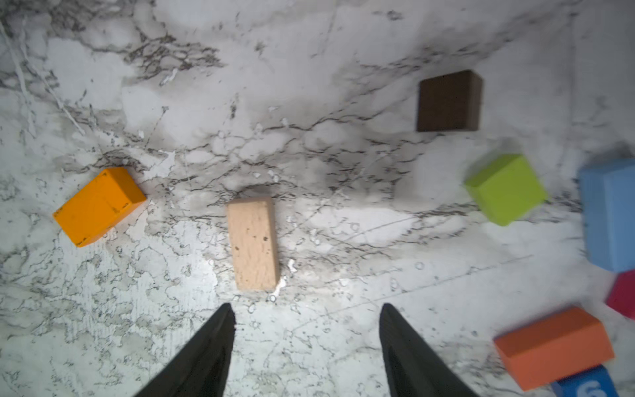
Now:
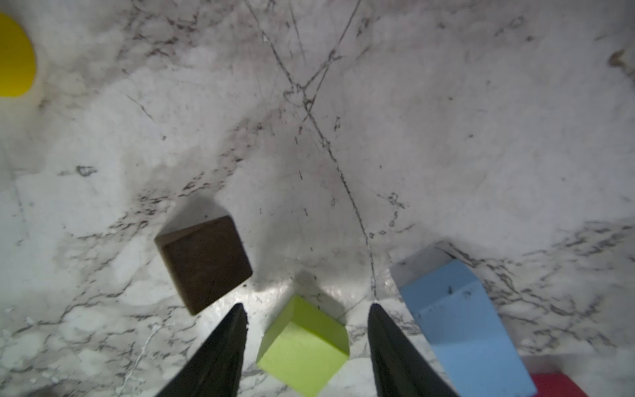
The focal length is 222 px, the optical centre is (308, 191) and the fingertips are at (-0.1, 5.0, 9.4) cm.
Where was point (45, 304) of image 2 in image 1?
[305, 111]
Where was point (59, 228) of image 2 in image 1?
[350, 53]
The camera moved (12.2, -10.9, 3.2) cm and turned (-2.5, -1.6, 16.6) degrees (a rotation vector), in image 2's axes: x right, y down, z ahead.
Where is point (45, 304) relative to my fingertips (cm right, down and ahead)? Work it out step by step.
In image 1: (305, 111)
Lens distortion: small
Without the rotation = (305, 111) rotated by (2.5, 1.6, -16.6) degrees = (287, 104)
Parallax in x = 287 - 45 = 242 px
Pixels from centre = 287 - 308 = -21 px
Depth = (focal length * move right - pixels from centre * move ahead) / parallax = (222 * 12.2 - (-21) * 3.2) / 242 = (2708.4 - (-67.2)) / 242 = 2775.6 / 242 = 11.5 cm
Right of the camera ~ -13.6 cm
Down from the camera ~ 5.5 cm
From the fingertips = (right, down, depth) - fingertips = (-13.6, 5.5, 11.5) - (-0.1, 5.0, 9.4) = (-13.5, 0.5, 2.1) cm
If I closed now, would that point be between the fingertips? no
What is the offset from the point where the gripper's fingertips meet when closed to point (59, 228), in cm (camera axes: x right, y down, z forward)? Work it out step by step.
In image 1: (350, 53)
Lens distortion: small
Without the rotation = (350, 53) rotated by (2.5, 1.6, -16.6) degrees = (314, 31)
Parallax in x = 314 - 59 = 255 px
Pixels from centre = 314 - 308 = 6 px
Depth = (focal length * move right - pixels from centre * move ahead) / parallax = (222 * 12.2 - 6 * 3.2) / 255 = (2708.4 - 19.2) / 255 = 2689.2 / 255 = 10.5 cm
Right of the camera = (x - centre x) * depth / focal length = (59 - 308) * 10.5 / 222 = -11.8 cm
Down from the camera = (y - centre y) * depth / focal length = (228 - 191) * 10.5 / 222 = 1.8 cm
From the fingertips = (right, down, depth) - fingertips = (-11.8, 1.8, 10.5) - (-0.1, 5.0, 9.4) = (-11.7, -3.2, 1.1) cm
If I closed now, would that point be between the fingertips? no
